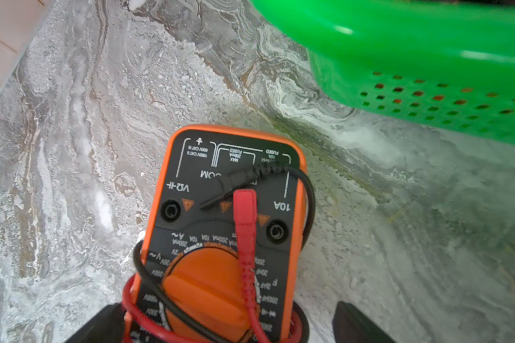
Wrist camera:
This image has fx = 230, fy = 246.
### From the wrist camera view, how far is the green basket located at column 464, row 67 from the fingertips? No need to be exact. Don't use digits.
Twelve centimetres

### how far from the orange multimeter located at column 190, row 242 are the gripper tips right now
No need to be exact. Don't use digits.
Four centimetres

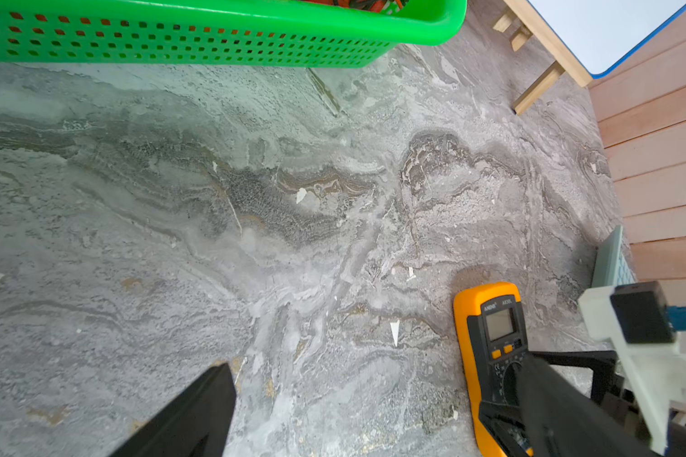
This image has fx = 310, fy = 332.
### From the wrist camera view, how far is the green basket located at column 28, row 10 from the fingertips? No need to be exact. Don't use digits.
Sixteen centimetres

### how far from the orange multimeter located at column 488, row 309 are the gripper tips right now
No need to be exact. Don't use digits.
Twenty-one centimetres

